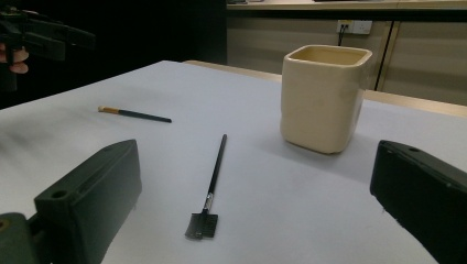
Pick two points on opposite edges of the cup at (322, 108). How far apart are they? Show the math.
True span: about 13.4 cm
Endpoints: (319, 152), (328, 45)
Span in the image = sqrt((328 - 319)^2 + (152 - 45)^2) = 107 px
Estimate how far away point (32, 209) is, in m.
0.24
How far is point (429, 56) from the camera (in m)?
1.16
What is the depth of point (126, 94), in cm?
50.3
